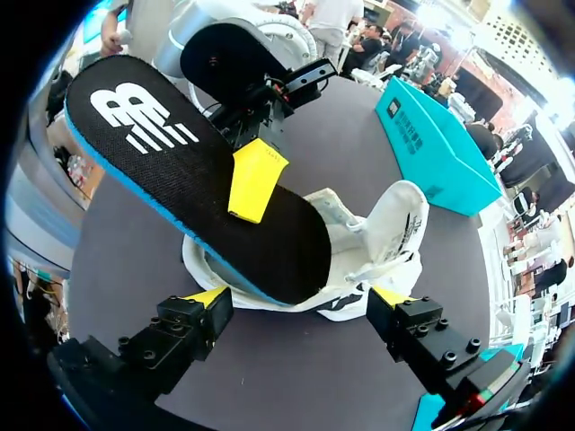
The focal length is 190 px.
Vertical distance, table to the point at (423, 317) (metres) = 0.18
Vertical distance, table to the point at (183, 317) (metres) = 0.16
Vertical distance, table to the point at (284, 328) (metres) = 0.00
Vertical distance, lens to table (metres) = 0.24
